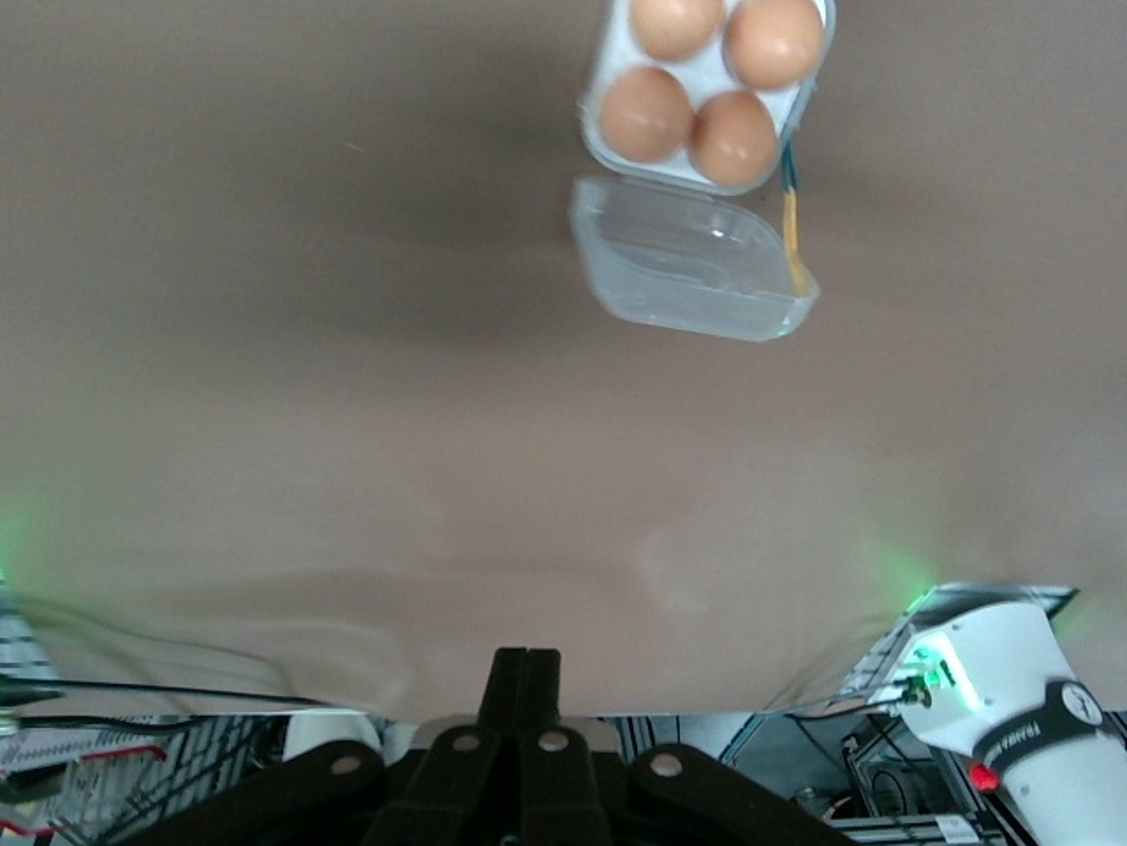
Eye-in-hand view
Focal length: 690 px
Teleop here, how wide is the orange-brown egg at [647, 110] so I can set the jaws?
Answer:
~0.044m
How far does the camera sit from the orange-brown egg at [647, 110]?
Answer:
~0.308m
